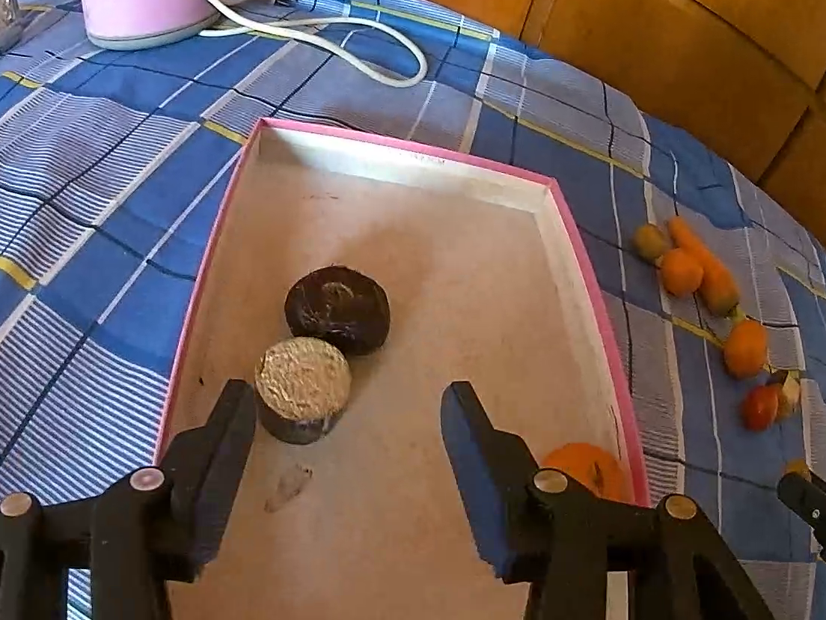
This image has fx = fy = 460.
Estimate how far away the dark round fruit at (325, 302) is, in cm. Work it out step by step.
Actual size ≈ 4.3 cm
Edge pixels: (290, 289), (389, 327)
Apparent size = √((389 − 290)² + (327 − 289)²) = 106 px
Depth = focal length × actual size / apparent size = 460 × 4.3 / 106 = 18.7 cm
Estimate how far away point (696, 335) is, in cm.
25.0
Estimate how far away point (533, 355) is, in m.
0.213
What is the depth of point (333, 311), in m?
0.183
